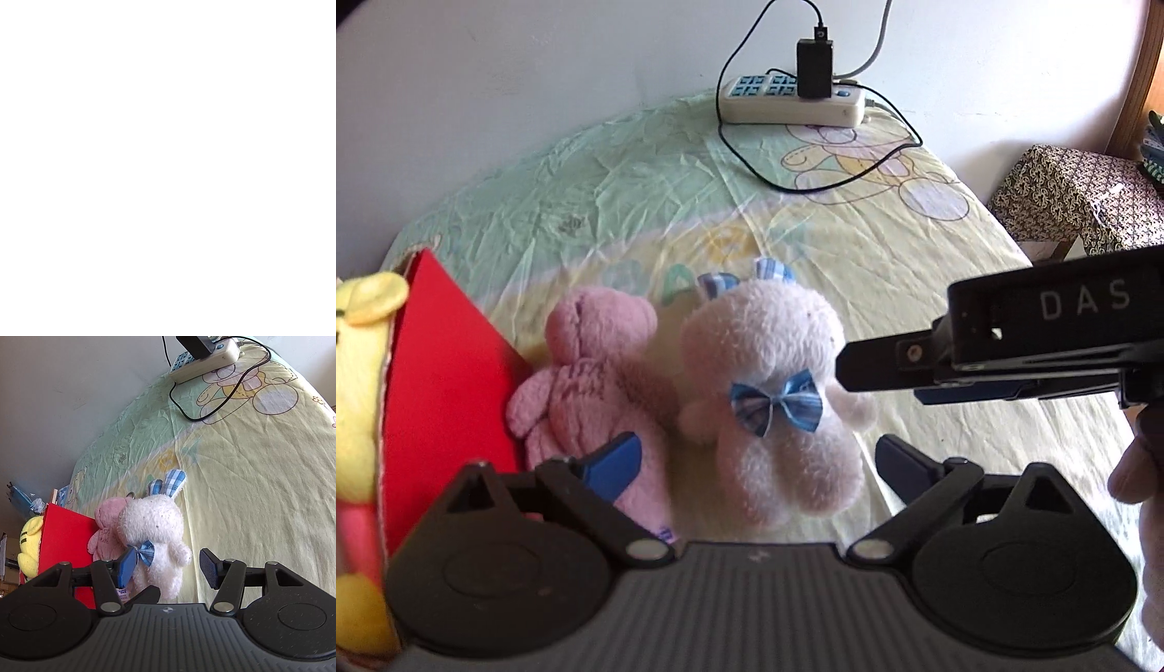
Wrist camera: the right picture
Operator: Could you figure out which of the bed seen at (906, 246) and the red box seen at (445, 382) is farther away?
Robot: The more distant is the bed.
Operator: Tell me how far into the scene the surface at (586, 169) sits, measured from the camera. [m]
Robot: The surface at (586, 169) sits about 0.373 m away.
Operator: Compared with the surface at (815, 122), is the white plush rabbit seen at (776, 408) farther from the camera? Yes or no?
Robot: no
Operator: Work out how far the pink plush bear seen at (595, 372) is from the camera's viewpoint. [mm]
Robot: Depth: 188 mm.
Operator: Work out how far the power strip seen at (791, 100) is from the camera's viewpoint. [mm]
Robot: That's 355 mm.
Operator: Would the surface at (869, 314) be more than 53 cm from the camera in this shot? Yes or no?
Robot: no
